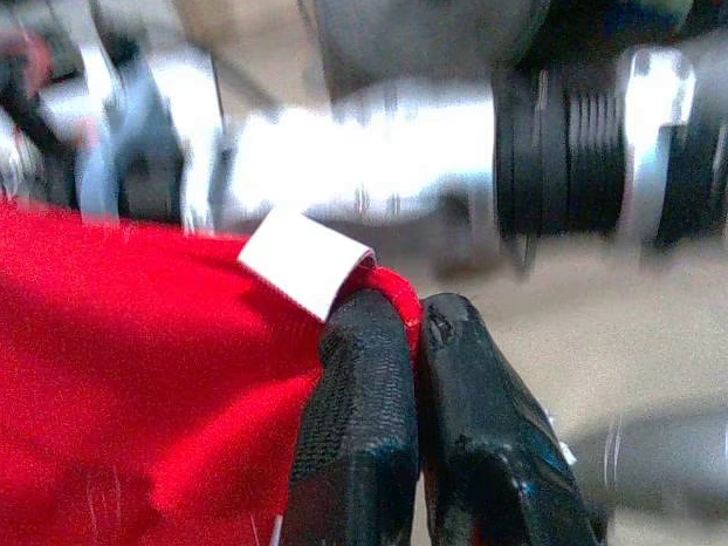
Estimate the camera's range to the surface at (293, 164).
Approx. 0.171 m
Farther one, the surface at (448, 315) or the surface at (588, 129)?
The surface at (588, 129)
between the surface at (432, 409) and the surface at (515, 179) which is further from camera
The surface at (515, 179)
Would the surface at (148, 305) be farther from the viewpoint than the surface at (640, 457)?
No
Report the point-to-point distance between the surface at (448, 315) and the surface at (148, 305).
Approx. 0.070 m
